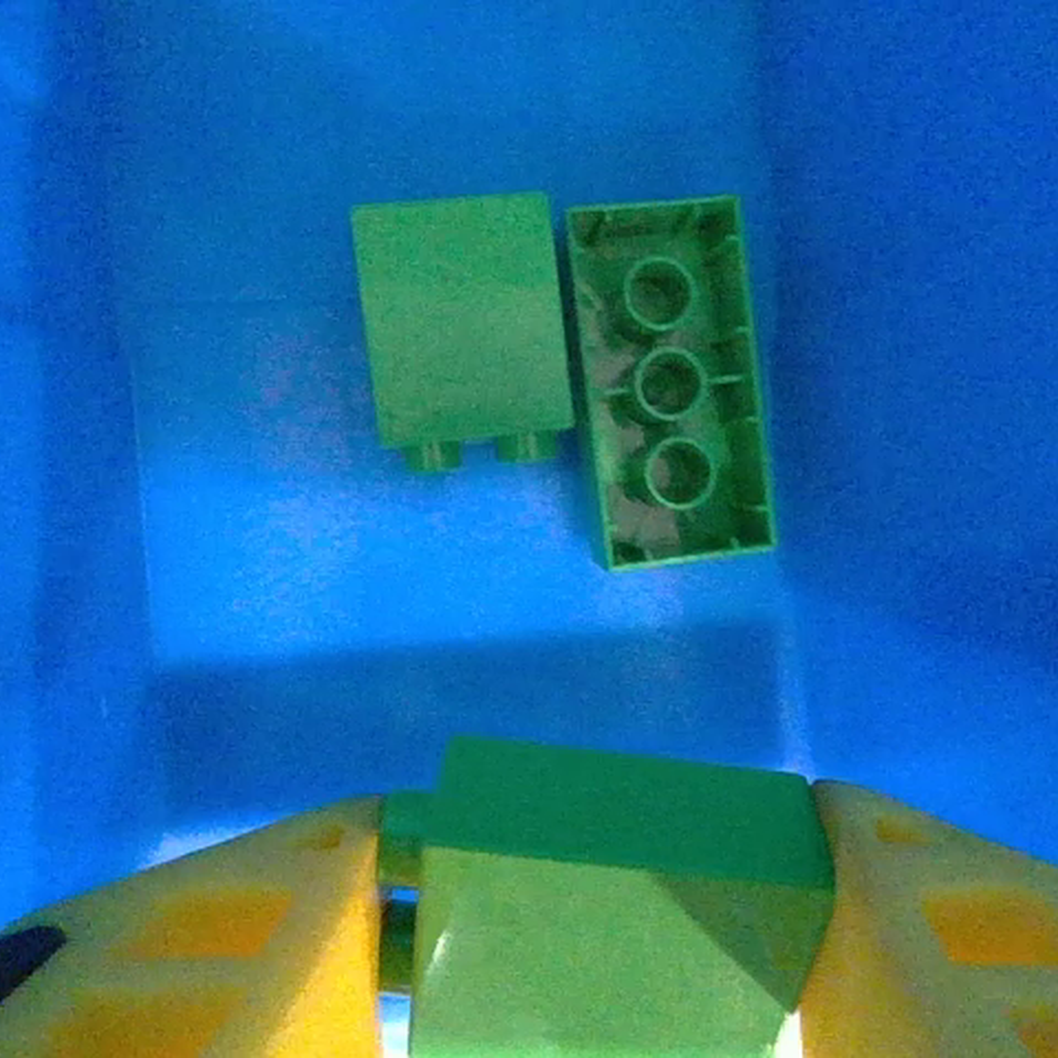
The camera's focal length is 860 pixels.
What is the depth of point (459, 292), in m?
0.135
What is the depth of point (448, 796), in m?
0.078
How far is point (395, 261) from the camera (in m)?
0.133
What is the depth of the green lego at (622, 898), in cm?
7.6
